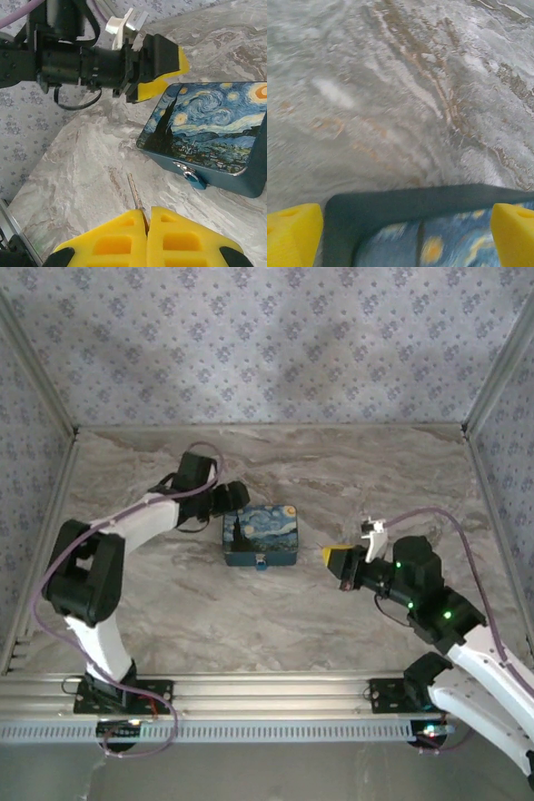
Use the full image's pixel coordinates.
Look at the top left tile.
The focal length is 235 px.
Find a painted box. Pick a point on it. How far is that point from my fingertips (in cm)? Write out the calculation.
Where the fingertips would meet: at (146, 221), depth ≈ 9.4 cm
Painted box: at (215, 117), depth ≈ 29.7 cm
Ahead = object depth − fingertip depth = 29.7 − 9.4 = 20.3 cm
Right of the fingertips ≈ 8.9 cm
Down from the fingertips ≈ -5.5 cm
Straight-line distance = √(ahead² + right² + down²) = √(20.3² + 8.9² + (-5.5)²) = 22.8 cm
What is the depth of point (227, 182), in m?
0.28
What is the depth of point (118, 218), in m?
0.08
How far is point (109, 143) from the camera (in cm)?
53.2
